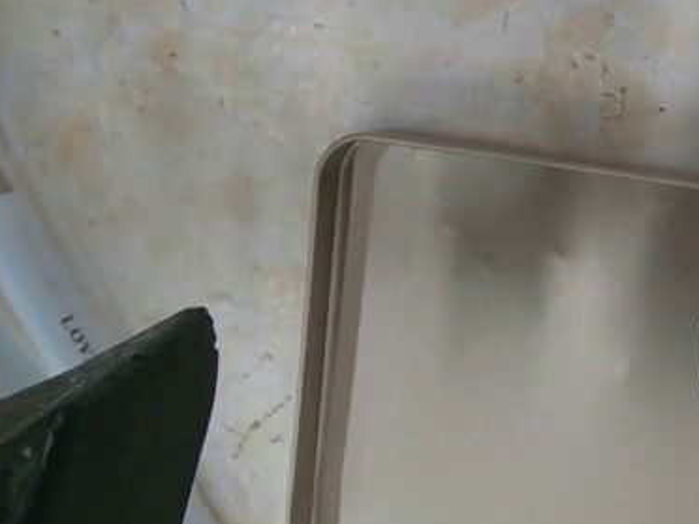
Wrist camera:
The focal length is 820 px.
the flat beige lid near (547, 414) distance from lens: 22 centimetres
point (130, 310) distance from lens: 28 centimetres
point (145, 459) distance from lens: 12 centimetres
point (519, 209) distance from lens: 21 centimetres
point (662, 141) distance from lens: 19 centimetres
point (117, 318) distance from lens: 28 centimetres
